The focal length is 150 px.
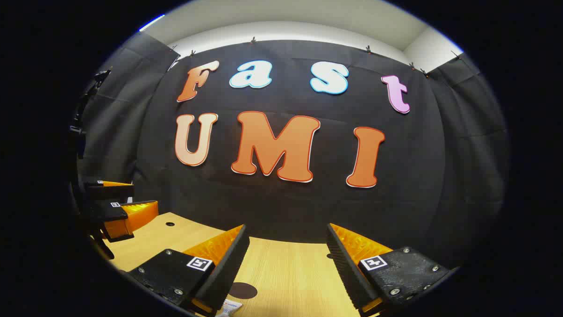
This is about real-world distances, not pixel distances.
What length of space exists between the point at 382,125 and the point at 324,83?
32.9cm

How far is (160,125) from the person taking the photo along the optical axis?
0.717 m

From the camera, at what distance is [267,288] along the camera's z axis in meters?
0.302

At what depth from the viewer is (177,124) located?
0.695 meters

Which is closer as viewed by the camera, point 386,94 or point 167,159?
point 386,94

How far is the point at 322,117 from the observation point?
58.9cm

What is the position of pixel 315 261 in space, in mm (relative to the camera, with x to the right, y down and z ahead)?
(145, 479, 493)

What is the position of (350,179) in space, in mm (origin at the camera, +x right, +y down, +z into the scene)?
(276, 90, 564)

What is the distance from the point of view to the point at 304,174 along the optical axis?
1.914 ft

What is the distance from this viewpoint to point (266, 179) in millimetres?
606

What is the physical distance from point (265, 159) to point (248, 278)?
51.1cm

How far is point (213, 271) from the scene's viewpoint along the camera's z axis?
5.8 centimetres

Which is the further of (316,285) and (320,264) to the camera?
(320,264)

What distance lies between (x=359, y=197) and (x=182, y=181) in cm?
85.1

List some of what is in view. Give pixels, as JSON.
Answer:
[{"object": "coaster", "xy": [242, 290]}]

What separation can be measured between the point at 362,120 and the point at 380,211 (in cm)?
45.5

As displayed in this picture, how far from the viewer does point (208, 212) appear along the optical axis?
64.8cm

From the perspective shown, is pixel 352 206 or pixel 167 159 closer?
pixel 352 206
